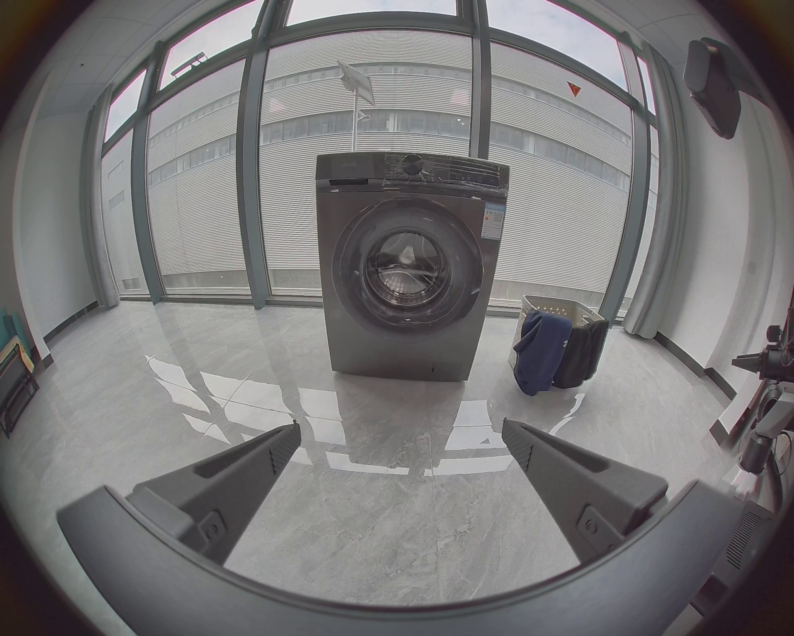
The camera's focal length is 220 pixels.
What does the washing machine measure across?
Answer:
I'd say 58.0 cm.
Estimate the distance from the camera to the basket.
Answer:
Approximately 91.6 cm.
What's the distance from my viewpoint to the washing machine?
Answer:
Looks like 60.2 cm.
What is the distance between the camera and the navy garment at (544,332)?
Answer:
Roughly 71.6 cm.
